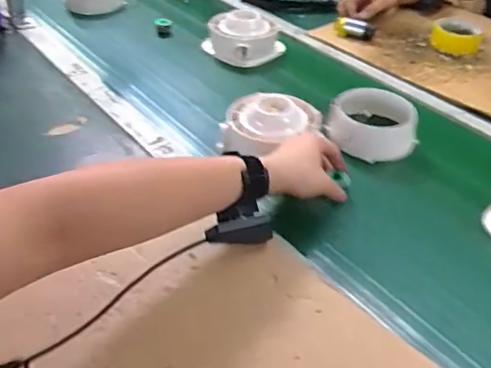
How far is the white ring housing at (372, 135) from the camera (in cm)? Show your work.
Endpoints: (324, 124), (418, 124)
True size ~ 14.0 cm
Apparent size = 418 - 324 = 94 px
Focal length ~ 540 px
Distance from the camera = focal length * true size / apparent size = 540 * 14.0 / 94 = 80.4 cm
